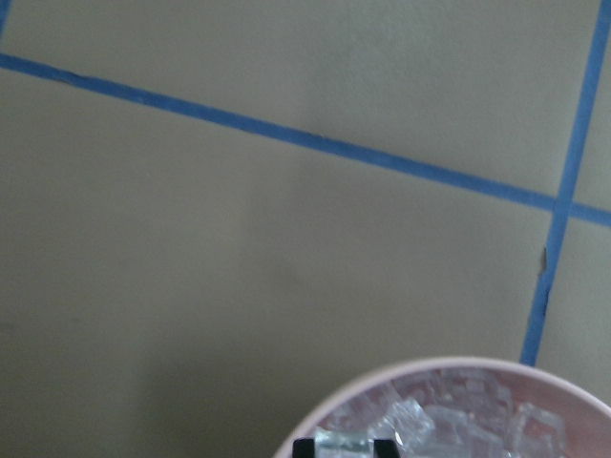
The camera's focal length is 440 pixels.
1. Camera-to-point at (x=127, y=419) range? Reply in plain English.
About 0.284 meters.
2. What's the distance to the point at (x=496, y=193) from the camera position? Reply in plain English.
Around 0.289 meters.
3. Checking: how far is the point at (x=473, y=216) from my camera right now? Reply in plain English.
The depth is 0.289 meters.
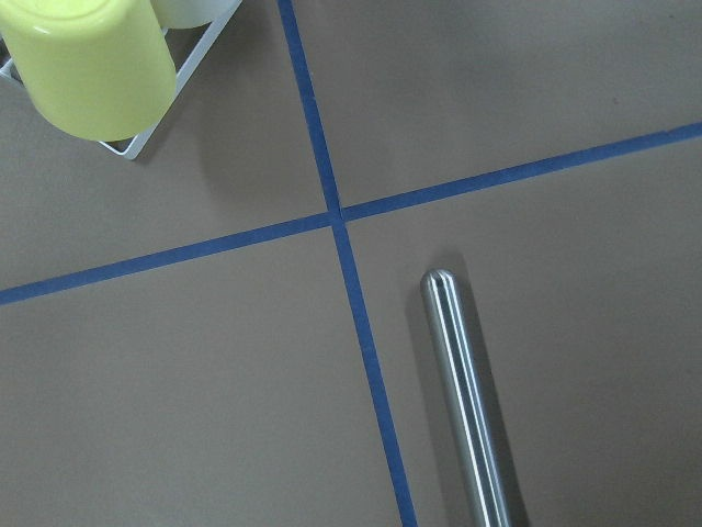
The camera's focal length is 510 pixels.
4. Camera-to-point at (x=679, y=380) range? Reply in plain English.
About 0.341 meters.
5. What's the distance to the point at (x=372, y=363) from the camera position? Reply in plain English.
Around 0.345 meters.
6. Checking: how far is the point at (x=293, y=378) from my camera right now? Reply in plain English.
The depth is 0.346 meters.
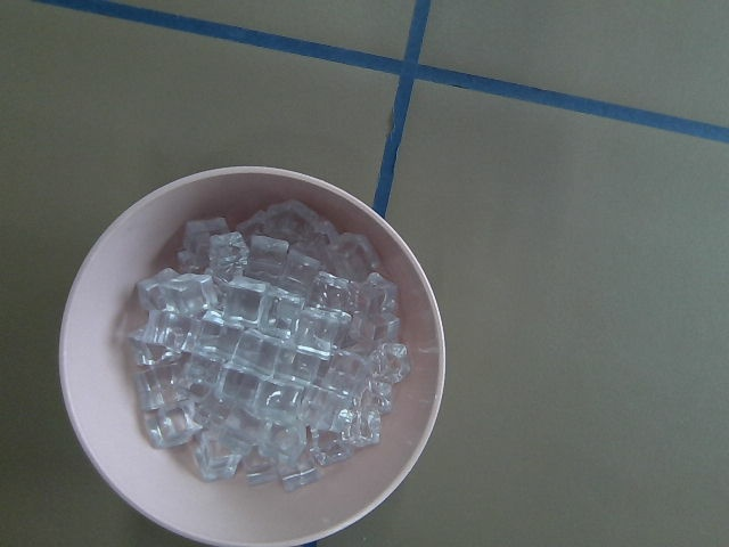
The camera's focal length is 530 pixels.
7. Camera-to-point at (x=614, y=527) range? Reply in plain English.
About 0.375 meters.
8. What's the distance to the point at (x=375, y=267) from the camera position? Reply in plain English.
Around 0.324 meters.
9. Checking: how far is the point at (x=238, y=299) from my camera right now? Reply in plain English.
The depth is 0.309 meters.
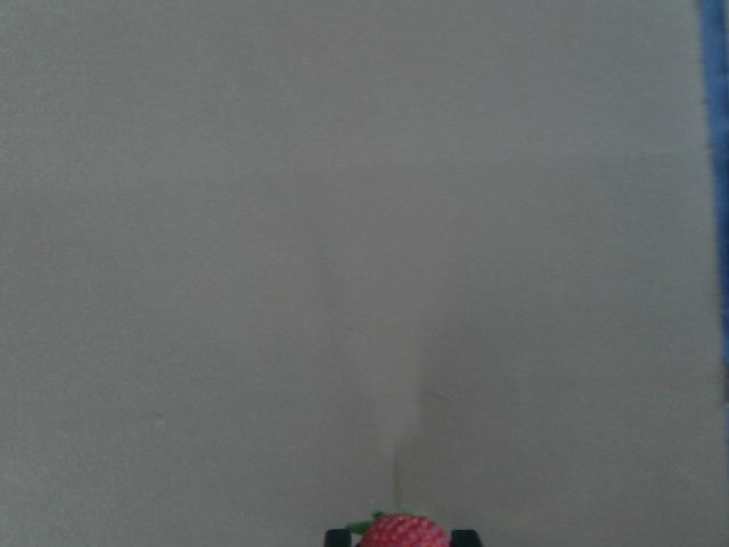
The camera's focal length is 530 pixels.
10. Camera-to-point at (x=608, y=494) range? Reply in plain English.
About 0.177 meters.
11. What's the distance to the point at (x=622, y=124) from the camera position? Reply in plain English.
Around 0.180 meters.
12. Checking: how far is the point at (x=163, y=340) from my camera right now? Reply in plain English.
The depth is 0.177 meters.
